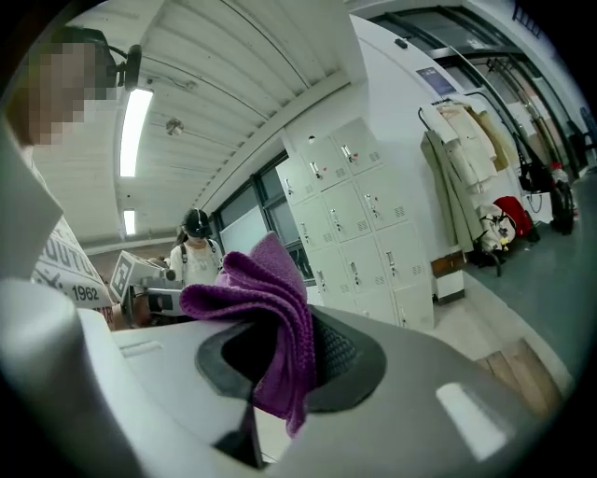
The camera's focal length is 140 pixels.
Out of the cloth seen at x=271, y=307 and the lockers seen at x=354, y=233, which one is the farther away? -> the lockers
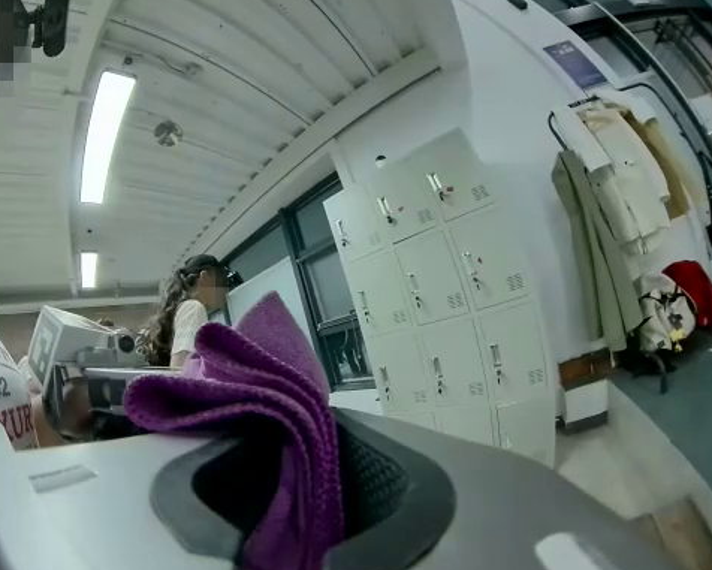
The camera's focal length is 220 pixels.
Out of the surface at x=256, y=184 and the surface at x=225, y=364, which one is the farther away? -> the surface at x=256, y=184
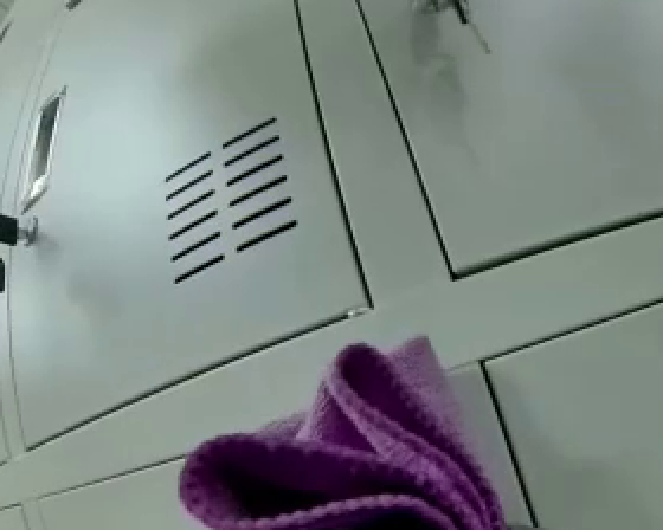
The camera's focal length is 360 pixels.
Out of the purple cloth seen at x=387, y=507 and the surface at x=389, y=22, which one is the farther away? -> the surface at x=389, y=22
